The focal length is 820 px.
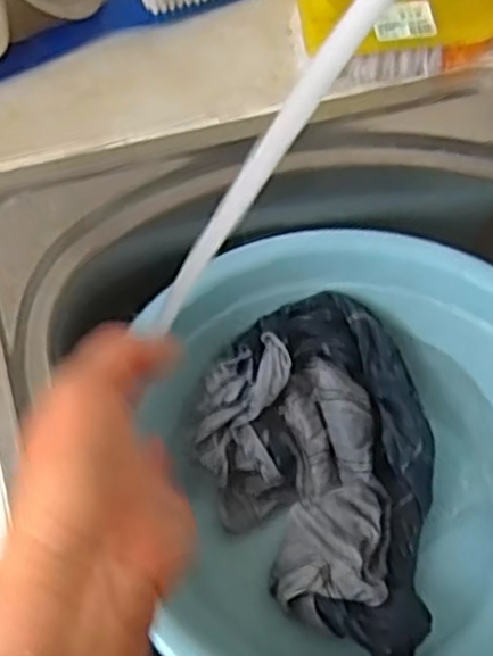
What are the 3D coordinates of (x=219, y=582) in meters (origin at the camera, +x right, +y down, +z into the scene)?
(-0.019, 0.178, 0.566)

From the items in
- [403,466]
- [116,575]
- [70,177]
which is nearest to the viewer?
[116,575]

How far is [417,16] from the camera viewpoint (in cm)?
54.1

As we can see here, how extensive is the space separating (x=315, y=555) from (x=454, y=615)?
0.360 feet

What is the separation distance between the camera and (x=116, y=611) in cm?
25.9

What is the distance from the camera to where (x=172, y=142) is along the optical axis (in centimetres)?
54.6

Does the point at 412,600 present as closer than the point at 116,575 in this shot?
No

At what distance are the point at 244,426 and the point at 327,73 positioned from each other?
0.984ft

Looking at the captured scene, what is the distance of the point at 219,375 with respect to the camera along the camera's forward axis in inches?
24.36

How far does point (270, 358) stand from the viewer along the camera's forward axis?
60.4 cm

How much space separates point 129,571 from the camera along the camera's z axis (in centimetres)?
26.7

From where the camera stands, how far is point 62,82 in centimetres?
55.1

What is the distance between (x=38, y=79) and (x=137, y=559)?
386mm

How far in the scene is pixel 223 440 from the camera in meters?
0.600

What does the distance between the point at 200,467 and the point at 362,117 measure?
27.7 cm

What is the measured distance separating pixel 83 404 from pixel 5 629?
78 millimetres

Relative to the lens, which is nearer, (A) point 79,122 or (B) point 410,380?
(A) point 79,122

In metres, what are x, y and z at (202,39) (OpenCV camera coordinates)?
(-0.031, -0.200, 0.573)

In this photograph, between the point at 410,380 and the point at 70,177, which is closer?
the point at 70,177

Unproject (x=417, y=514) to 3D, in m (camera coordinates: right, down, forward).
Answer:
(0.122, 0.134, 0.591)

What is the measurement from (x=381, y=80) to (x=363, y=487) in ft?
0.920

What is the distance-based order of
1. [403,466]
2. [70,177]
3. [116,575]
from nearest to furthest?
[116,575]
[70,177]
[403,466]

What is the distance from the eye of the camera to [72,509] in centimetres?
26.4
